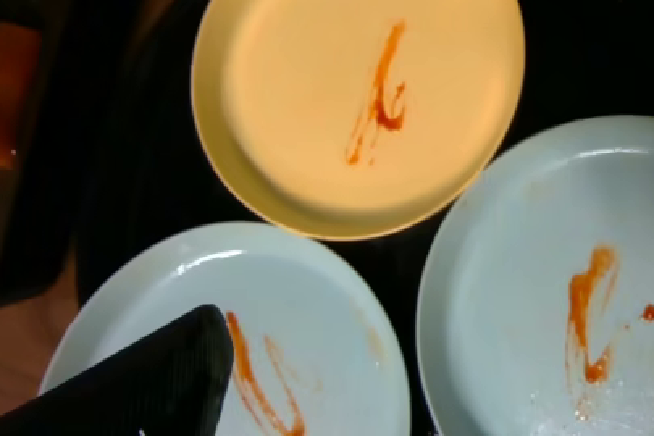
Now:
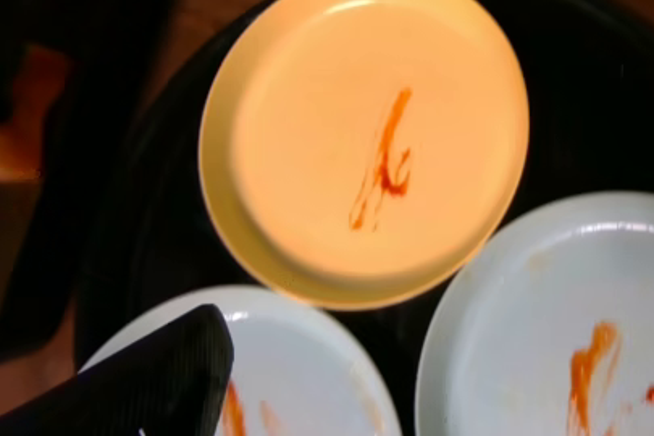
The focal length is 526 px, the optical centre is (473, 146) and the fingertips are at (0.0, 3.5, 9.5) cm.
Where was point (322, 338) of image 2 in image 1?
[321, 271]
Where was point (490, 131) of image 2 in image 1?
[485, 62]
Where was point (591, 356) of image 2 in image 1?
[590, 279]
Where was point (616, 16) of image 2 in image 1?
out of view
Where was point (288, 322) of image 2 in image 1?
[287, 257]
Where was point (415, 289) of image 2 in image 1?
[413, 219]
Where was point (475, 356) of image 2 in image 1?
[474, 282]
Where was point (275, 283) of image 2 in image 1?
[274, 218]
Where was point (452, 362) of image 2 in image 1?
[452, 290]
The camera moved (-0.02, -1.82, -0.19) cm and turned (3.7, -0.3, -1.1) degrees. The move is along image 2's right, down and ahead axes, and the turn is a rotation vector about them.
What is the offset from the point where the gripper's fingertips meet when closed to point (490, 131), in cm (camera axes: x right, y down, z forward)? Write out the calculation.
Same point in image 1: (485, 62)
Lens distortion: small
Corrected for the turn = (485, 62) rotated by (-3.7, 0.3, 1.1) degrees = (489, 97)
Parallax in y = 97 - 131 = -34 px
Pixels from centre = 97 - 146 = -49 px
Depth = (focal length · move down - pixels from centre · move ahead) / parallax = (526 · (-1.82) - (-49) · (-0.19)) / (-34) = (-957.32 - 9.31) / (-34) = -966.63 / (-34) = 28.4 cm
Right of the camera = (x - centre x) · depth / focal length = (490 - 473) · 28.4 / 526 = 0.9 cm
Down from the camera = (y - centre y) · depth / focal length = (131 - 146) · 28.4 / 526 = -0.8 cm
From the fingertips = (right, down, depth) - fingertips = (0.9, -0.8, 28.4) - (0.0, 3.5, 9.5) = (0.9, -4.3, 18.9) cm
Is that point where the fingertips would close? no
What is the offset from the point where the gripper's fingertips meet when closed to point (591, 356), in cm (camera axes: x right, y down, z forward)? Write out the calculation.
Same point in image 1: (590, 279)
Lens distortion: small
Corrected for the turn = (590, 279) rotated by (-3.7, 0.3, 1.1) degrees = (592, 318)
Parallax in y = 318 - 356 = -38 px
Pixels from centre = 318 - 146 = 172 px
Depth = (focal length · move down - pixels from centre · move ahead) / parallax = (526 · (-1.82) - 172 · (-0.19)) / (-38) = (-957.32 - (-32.68)) / (-38) = -924.64 / (-38) = 24.3 cm
Right of the camera = (x - centre x) · depth / focal length = (591 - 473) · 24.3 / 526 = 5.5 cm
Down from the camera = (y - centre y) · depth / focal length = (356 - 146) · 24.3 / 526 = 9.7 cm
From the fingertips = (right, down, depth) - fingertips = (5.5, 9.7, 24.3) - (0.0, 3.5, 9.5) = (5.5, 6.2, 14.8) cm
Is that point where the fingertips would close? no
